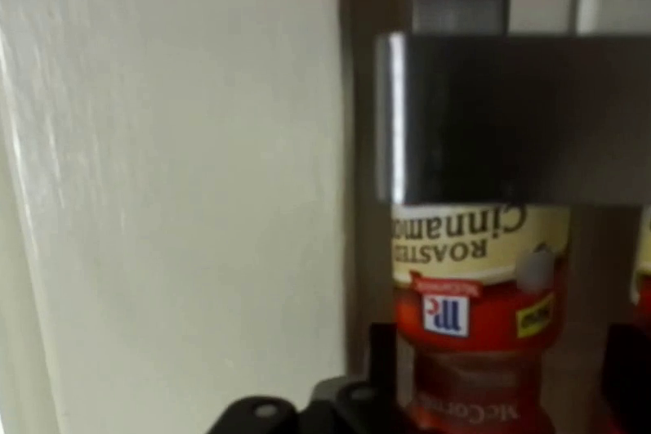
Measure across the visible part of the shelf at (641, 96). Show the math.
Actual size ≈ 2.4 cm
Endpoints: (640, 204), (642, 37)
Size in pixels = √((642 − 640)² + (204 − 37)²) = 167 px
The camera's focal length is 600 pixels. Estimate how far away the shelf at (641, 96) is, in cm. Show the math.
Depth = focal length × actual size ÷ size in pixels = 600 × 2.4 ÷ 167 = 8.6 cm
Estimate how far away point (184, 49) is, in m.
0.142
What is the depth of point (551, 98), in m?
0.088
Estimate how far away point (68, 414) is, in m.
0.176
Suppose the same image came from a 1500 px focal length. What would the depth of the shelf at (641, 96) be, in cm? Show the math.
Depth = focal length × actual size ÷ size in pixels = 1500 × 2.4 ÷ 167 = 21.6 cm
